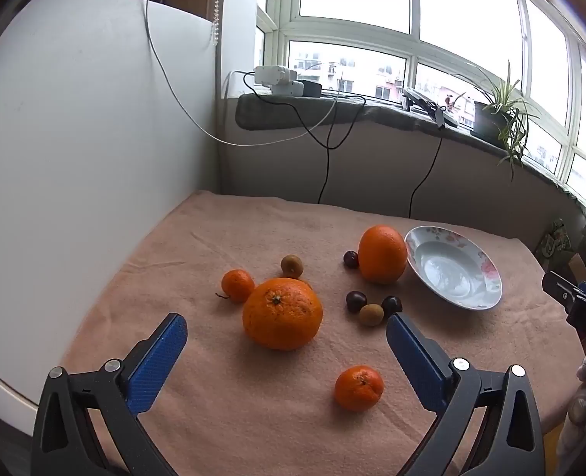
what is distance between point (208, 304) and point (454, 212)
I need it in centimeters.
64.6 centimeters

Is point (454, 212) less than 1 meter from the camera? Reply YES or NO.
YES

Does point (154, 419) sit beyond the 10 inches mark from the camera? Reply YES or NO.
NO

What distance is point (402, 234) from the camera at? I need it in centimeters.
38.5 centimeters

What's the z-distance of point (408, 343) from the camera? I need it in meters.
0.083 meters

